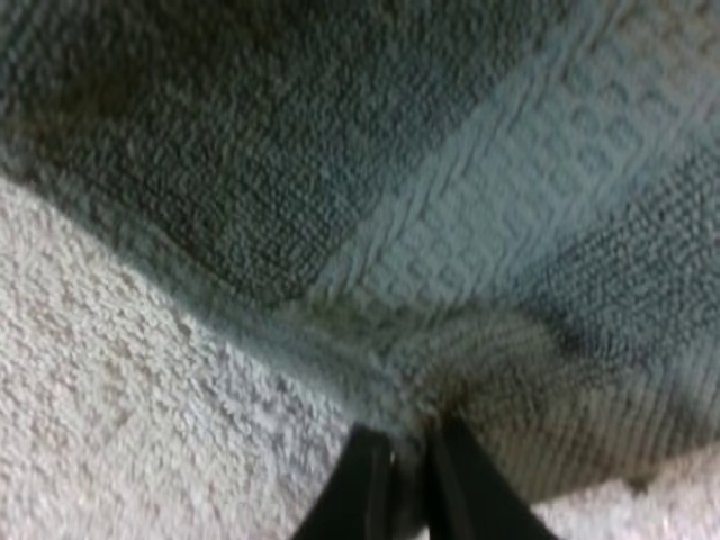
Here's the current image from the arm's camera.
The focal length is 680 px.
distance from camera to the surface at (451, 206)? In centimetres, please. Roughly 9.6 centimetres.
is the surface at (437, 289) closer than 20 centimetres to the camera Yes.
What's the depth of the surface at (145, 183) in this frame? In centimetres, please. Roughly 9.7 centimetres.
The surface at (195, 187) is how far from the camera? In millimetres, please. Roughly 97 millimetres.
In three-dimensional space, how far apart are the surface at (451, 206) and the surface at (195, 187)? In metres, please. Roughly 0.036 metres.
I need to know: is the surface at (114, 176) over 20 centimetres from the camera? No.
